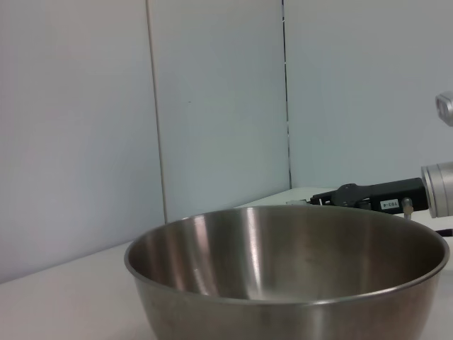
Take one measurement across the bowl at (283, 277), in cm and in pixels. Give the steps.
Real span ≈ 18.7 cm
Edges: (130, 272), (439, 272)
Span in the image = 439 − 130 = 309 px
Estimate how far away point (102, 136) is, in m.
0.61
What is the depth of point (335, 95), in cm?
88.4
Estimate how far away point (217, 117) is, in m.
0.78
